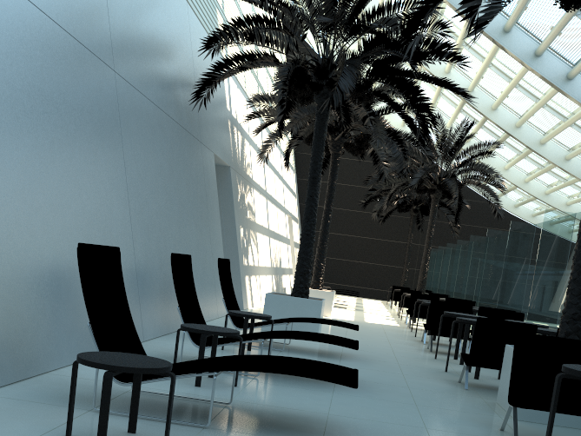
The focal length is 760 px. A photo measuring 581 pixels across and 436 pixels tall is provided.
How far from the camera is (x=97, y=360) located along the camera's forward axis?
4.27 meters

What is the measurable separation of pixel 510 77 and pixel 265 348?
15.0 meters

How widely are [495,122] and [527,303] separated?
11.5 meters

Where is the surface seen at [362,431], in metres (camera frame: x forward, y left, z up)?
(5.64, -0.56, -1.63)

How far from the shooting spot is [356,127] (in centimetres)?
1928

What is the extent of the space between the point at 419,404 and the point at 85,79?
4904 millimetres

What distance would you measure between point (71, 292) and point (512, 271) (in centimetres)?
1058

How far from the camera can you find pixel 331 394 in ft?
23.5

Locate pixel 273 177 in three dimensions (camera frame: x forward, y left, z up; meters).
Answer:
(27.44, 0.58, 1.37)

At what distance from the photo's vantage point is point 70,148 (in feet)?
25.4

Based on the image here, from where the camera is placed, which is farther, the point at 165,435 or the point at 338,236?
the point at 338,236

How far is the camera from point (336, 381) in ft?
16.4

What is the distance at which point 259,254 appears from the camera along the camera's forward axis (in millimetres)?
21269

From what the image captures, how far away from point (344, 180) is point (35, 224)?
3219cm

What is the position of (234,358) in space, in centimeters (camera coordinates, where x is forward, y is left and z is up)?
(580, 44, -108)

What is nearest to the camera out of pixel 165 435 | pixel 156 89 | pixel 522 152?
pixel 165 435

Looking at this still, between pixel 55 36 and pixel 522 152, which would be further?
pixel 522 152

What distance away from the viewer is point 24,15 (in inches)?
279

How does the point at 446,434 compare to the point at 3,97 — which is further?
the point at 3,97

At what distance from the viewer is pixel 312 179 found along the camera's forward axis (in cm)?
1370

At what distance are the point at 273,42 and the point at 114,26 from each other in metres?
3.89

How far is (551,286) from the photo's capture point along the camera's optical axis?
12.6 metres

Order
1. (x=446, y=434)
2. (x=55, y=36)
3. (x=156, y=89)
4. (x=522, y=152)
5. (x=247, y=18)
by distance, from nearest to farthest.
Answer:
(x=446, y=434) → (x=55, y=36) → (x=156, y=89) → (x=247, y=18) → (x=522, y=152)
